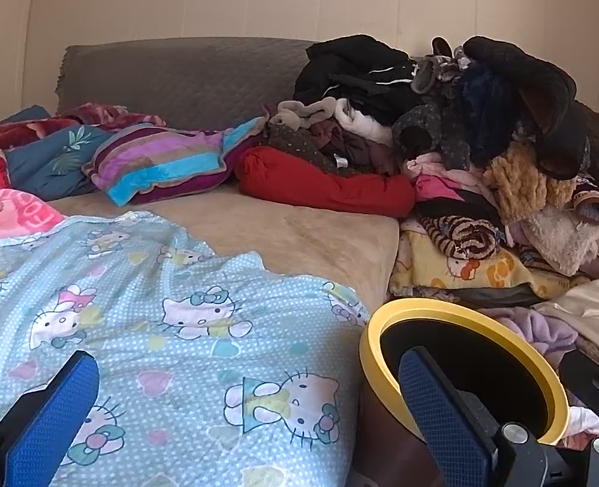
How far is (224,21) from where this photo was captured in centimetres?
176.4

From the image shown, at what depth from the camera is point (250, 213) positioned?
88.3 centimetres

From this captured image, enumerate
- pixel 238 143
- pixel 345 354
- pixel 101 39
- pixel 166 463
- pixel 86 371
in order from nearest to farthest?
1. pixel 86 371
2. pixel 166 463
3. pixel 345 354
4. pixel 238 143
5. pixel 101 39

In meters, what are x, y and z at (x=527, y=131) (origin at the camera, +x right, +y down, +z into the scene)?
(0.660, -0.317, 0.872)

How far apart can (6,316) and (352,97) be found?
1.11 meters

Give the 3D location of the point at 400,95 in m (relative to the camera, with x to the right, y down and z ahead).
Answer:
(0.334, -0.466, 1.082)

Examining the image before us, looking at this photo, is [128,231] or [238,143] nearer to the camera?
[128,231]

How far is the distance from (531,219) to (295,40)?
137.6cm

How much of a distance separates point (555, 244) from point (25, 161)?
1.41 meters

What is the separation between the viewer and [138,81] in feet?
5.70

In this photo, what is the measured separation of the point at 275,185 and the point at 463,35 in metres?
1.38

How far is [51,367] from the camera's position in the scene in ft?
0.94

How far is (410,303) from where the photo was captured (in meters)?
0.47

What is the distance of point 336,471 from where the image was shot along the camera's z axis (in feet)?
0.94

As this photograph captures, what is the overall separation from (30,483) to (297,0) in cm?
208.1

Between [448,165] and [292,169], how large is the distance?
17.64 inches

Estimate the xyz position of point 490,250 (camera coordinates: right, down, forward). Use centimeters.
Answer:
(54.1, 1.6, 94.0)

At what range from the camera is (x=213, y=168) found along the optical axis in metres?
0.99

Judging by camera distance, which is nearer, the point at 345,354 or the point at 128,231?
the point at 345,354

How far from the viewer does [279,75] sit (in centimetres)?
158.7

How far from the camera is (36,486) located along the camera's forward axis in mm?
55

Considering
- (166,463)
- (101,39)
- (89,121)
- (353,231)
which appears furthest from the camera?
(101,39)

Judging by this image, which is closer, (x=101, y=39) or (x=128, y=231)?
(x=128, y=231)
